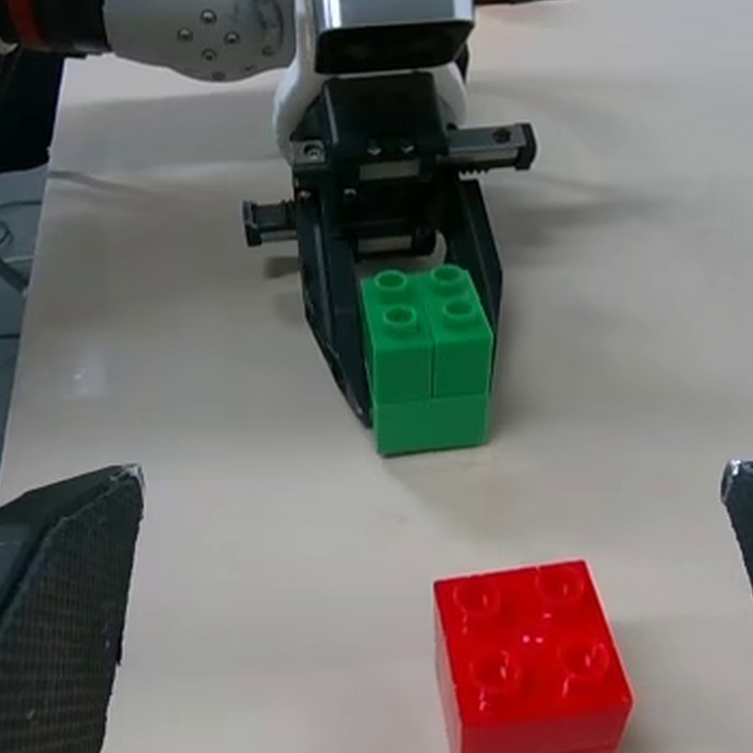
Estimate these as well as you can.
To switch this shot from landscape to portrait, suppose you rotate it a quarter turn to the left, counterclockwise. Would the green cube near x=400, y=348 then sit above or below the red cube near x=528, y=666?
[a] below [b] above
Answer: a
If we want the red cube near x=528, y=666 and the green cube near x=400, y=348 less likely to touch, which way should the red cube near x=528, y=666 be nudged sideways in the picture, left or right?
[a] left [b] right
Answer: b
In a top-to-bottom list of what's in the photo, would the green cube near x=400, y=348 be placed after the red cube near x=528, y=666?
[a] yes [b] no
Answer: b
